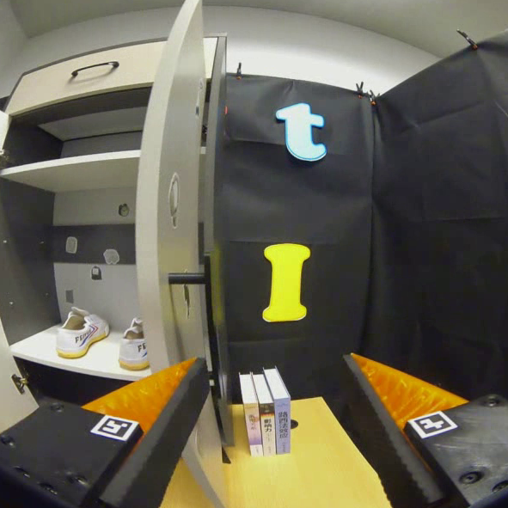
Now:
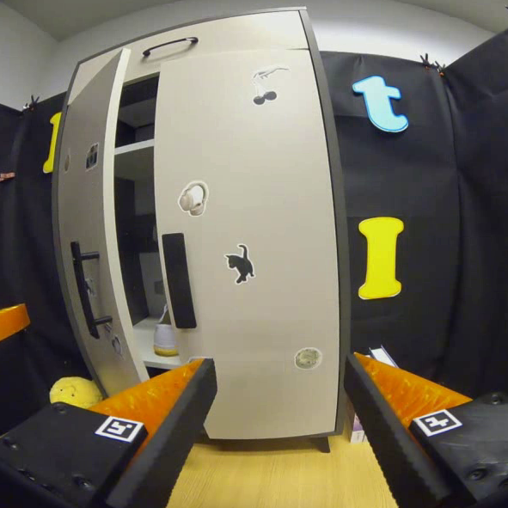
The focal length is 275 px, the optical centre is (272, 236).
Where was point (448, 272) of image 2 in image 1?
[356, 298]
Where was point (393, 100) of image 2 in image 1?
[315, 128]
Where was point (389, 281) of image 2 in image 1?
[294, 305]
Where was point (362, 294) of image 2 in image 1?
[265, 316]
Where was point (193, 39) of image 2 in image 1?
[115, 64]
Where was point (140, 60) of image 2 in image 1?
[68, 80]
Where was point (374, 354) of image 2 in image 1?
[266, 375]
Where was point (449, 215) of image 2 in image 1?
[359, 243]
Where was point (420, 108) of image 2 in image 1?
[343, 137]
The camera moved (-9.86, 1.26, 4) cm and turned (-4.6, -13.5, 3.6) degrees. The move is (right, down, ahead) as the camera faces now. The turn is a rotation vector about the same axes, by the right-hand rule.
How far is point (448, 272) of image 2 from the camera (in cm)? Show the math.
Match in image 1: (356, 298)
Lens distortion: too large to triangulate
Estimated depth ≈ 91.6 cm
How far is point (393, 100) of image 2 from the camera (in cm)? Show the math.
Match in image 1: (315, 128)
Lens distortion: too large to triangulate
Estimated depth ≈ 88.4 cm
